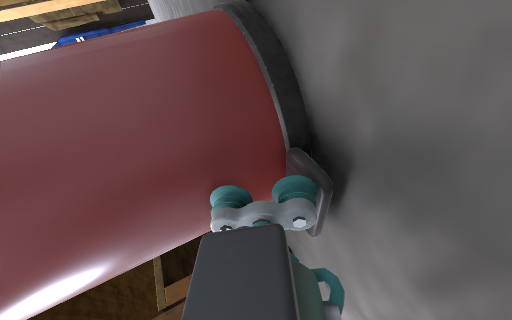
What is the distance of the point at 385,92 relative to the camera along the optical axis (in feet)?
0.33

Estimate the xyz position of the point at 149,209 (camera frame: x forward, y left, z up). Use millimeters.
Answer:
(157, 83, -38)

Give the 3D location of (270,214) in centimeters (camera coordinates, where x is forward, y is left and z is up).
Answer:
(12.5, -0.9, -3.4)

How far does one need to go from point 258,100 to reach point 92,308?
1.43 meters

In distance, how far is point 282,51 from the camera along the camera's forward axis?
0.17 meters

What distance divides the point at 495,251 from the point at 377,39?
10.5 centimetres

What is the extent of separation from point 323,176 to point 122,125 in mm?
144

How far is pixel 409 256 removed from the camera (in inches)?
5.17

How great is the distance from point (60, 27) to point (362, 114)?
13.710 feet

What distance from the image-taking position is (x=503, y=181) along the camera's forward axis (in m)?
0.07

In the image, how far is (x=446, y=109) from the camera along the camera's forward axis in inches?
3.18

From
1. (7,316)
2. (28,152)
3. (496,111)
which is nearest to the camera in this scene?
(496,111)

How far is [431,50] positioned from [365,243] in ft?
0.49

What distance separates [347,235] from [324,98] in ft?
0.44

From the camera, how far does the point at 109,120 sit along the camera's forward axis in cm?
13.9

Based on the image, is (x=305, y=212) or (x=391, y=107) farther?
(x=305, y=212)

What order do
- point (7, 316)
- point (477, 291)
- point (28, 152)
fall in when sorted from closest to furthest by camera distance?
point (477, 291)
point (28, 152)
point (7, 316)

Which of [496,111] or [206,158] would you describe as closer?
[496,111]

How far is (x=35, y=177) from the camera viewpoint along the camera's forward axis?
5.09 inches

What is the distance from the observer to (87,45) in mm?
163

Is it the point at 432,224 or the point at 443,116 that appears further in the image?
the point at 432,224

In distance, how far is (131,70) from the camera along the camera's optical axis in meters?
0.15

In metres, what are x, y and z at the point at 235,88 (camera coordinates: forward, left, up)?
(0.158, 0.016, 0.056)
